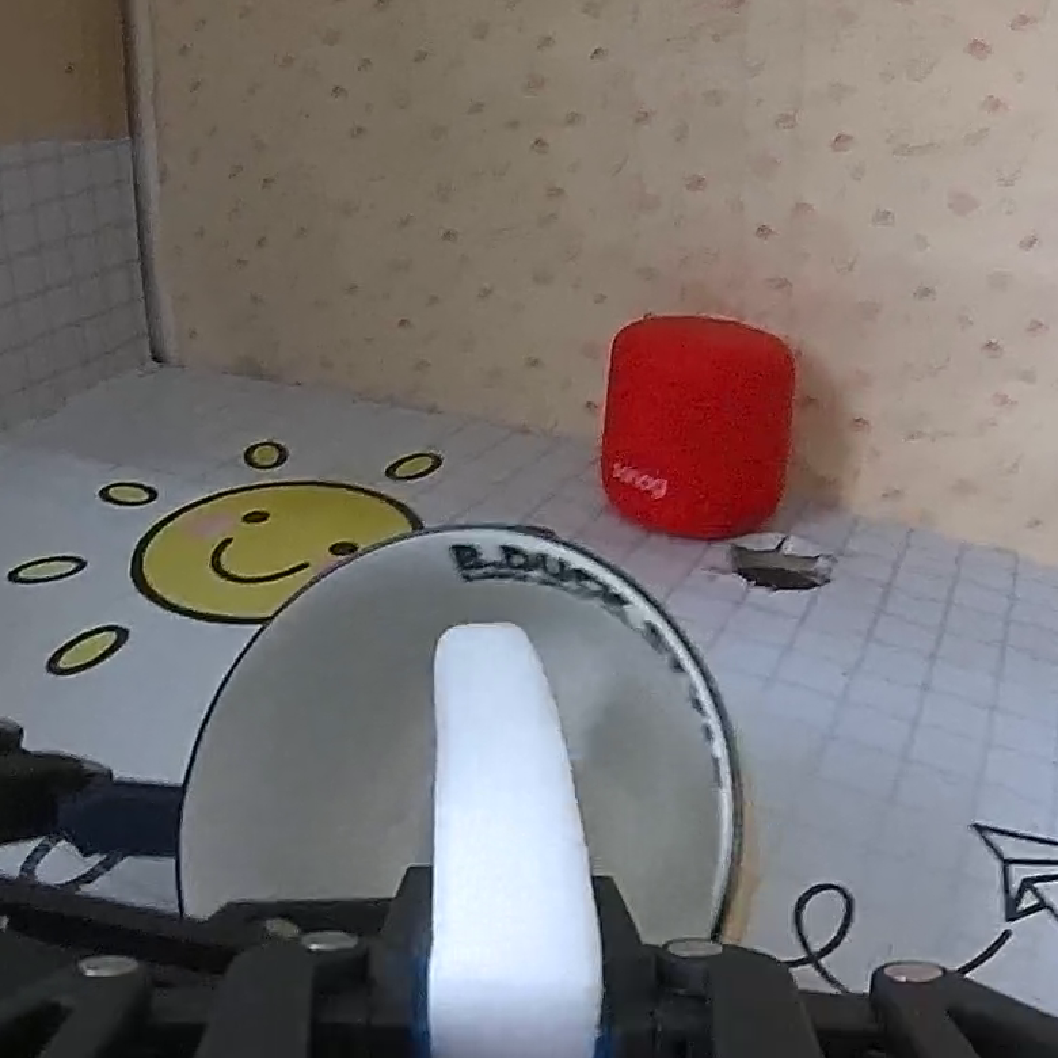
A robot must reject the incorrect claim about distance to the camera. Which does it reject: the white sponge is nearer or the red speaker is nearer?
The red speaker is nearer.
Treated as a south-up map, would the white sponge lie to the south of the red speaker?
No.
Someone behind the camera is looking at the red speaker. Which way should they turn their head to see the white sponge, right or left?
Left.
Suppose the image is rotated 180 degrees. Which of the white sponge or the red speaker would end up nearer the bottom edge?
The red speaker.
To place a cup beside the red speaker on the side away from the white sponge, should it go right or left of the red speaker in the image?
Right.
